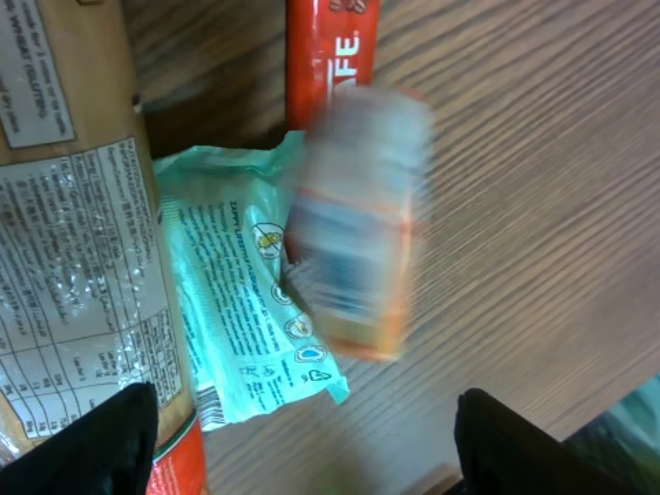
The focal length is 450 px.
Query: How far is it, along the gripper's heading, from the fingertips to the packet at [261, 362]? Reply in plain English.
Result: Around 5.6 centimetres to go.
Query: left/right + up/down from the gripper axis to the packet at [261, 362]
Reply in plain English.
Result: It's 1.7 centimetres to the left and 3.3 centimetres down.
